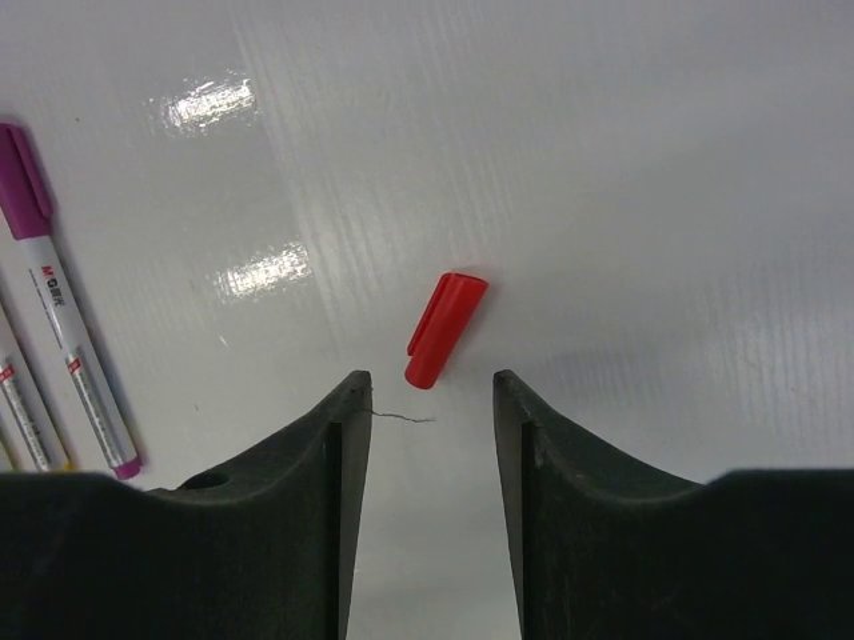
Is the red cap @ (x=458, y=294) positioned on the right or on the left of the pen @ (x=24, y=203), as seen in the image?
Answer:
right
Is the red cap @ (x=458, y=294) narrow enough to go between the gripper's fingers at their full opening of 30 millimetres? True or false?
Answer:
true
